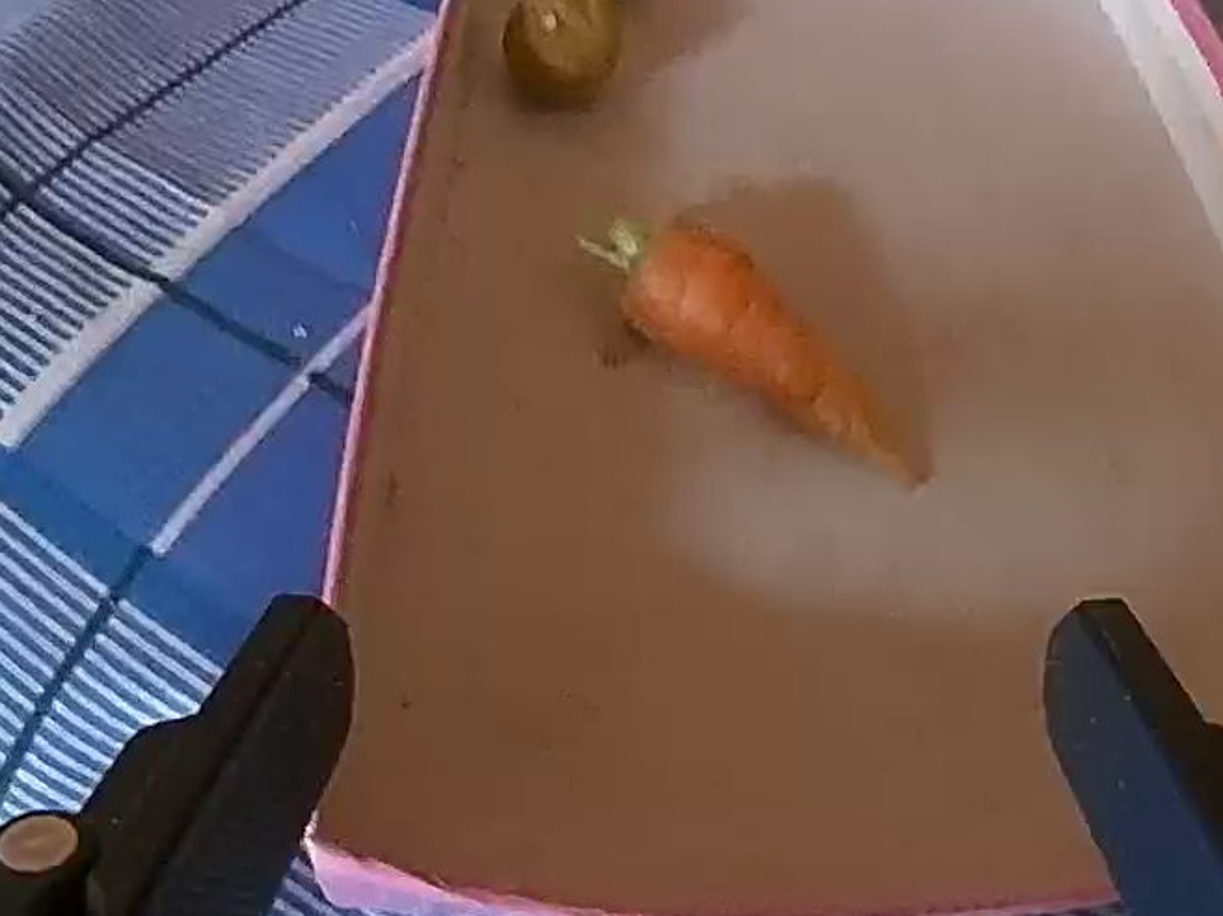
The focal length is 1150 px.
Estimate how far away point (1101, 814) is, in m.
0.09
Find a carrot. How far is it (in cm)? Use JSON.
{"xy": [698, 293], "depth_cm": 19.8}
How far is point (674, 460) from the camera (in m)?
0.20
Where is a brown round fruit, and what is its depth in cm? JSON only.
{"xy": [564, 32], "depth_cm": 23.7}
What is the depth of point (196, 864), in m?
0.07
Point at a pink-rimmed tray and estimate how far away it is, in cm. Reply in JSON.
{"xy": [678, 663], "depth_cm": 17.0}
